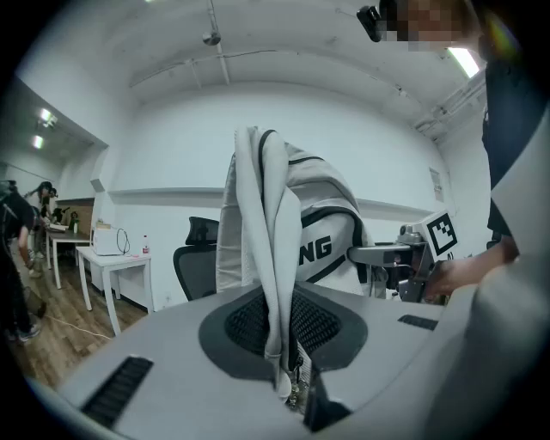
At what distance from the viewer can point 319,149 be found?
3.694ft

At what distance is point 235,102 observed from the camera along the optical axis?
1.164 m

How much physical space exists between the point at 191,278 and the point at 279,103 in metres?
1.810

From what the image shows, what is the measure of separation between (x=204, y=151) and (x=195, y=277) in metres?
1.099

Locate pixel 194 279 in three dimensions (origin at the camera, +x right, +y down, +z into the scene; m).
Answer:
(-0.452, 0.337, 0.615)

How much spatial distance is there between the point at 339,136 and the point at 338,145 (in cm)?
14.3

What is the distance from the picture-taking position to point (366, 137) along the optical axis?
1189 millimetres

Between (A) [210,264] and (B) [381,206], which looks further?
(B) [381,206]

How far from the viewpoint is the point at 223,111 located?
114.4cm

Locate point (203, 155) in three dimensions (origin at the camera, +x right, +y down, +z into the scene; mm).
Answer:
(-692, -614, 1068)

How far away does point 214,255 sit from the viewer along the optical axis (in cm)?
84.4

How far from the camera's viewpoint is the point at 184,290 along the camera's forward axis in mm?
515

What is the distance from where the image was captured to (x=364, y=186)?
111.6 centimetres

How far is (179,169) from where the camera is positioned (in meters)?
1.035

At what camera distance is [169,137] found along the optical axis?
3.527 ft

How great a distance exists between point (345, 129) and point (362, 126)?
300 mm

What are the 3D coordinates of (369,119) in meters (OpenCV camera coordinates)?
(1.229, -1.328, 1.233)

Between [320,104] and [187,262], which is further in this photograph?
[320,104]

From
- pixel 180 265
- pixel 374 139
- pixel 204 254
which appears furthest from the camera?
pixel 374 139

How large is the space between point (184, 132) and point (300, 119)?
1269 mm

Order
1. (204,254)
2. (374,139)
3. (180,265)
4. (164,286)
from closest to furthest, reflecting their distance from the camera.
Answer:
1. (180,265)
2. (204,254)
3. (164,286)
4. (374,139)

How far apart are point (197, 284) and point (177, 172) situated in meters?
1.042

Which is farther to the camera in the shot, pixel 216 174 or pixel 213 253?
pixel 216 174
